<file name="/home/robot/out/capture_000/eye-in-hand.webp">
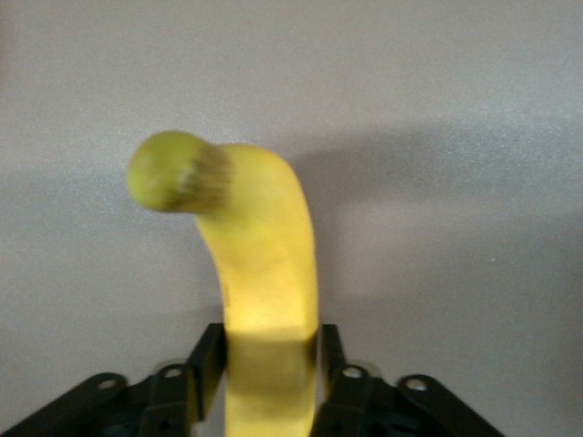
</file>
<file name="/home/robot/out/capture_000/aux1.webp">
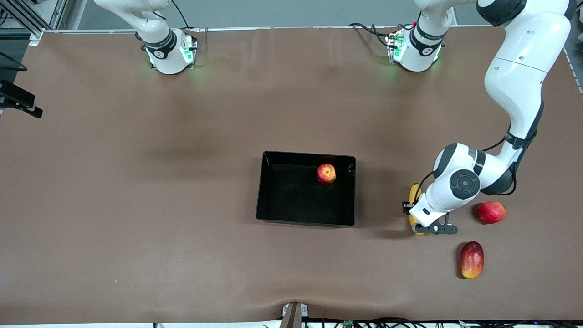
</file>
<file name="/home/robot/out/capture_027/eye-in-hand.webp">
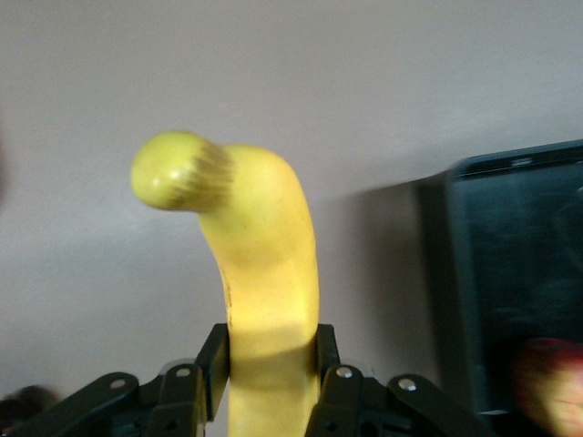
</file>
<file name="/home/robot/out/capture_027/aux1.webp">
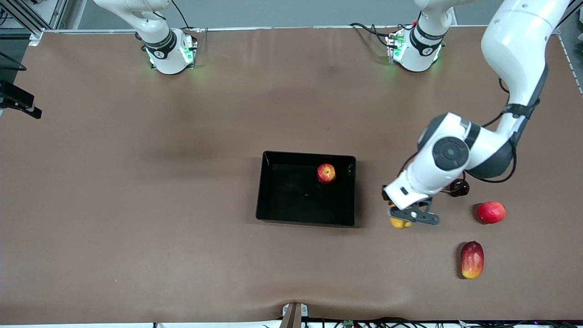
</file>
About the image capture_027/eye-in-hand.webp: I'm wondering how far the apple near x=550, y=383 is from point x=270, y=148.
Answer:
28.6 cm.
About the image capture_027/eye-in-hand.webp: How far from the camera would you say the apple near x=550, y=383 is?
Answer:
26.1 cm.
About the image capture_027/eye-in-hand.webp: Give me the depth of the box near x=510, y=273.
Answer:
31.1 cm.
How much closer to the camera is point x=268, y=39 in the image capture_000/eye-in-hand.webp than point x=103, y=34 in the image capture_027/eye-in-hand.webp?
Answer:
15.4 cm.
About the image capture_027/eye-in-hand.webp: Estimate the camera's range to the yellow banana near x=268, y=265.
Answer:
11.8 cm.
